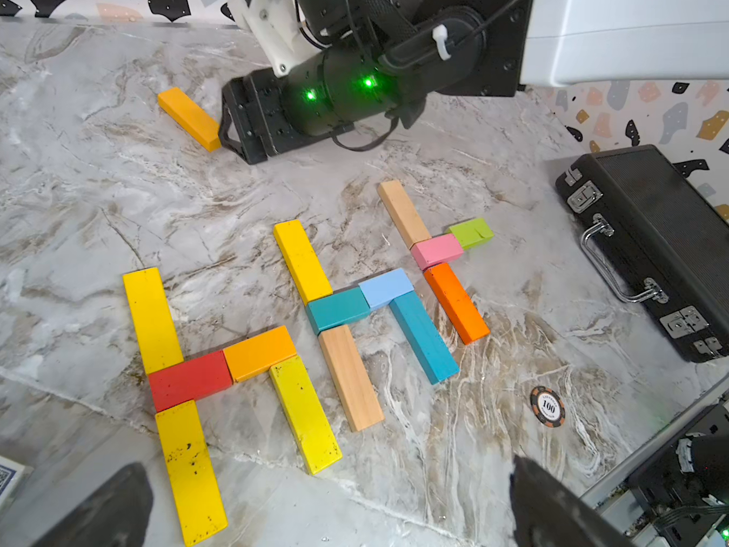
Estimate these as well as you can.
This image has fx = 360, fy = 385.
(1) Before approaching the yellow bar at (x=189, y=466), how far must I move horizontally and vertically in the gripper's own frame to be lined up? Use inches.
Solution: 4.1 in left, 6.0 in down
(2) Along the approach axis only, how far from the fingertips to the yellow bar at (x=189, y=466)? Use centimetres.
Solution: 11.9 cm
